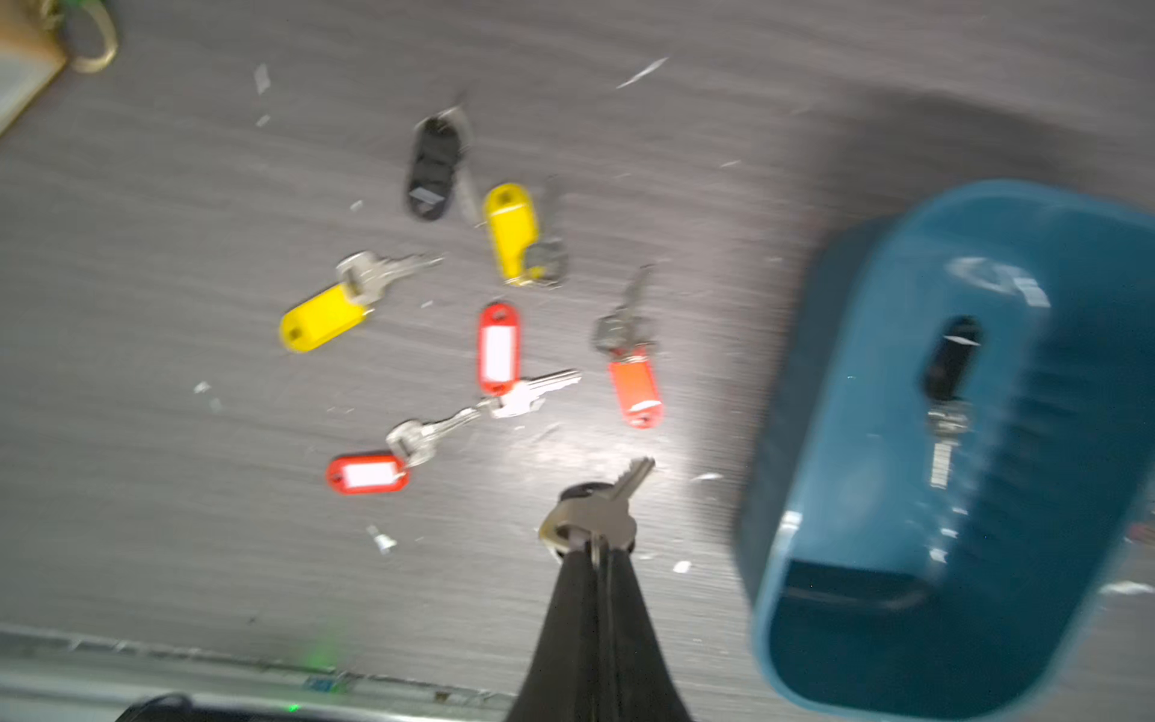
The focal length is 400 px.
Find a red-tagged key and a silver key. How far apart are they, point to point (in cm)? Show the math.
Red-tagged key: at (499, 332), depth ≈ 22.2 cm
Silver key: at (415, 437), depth ≈ 23.7 cm
Difference in the image plane ≈ 7.8 cm
Depth difference = 23.7 − 22.2 = 1.5 cm
Distance = √(difference in the image plane² + depth difference²) = √(7.8² + 1.5²) = 7.9 cm
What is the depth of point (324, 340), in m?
0.22
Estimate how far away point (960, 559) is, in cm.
25.2
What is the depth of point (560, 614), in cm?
7.1
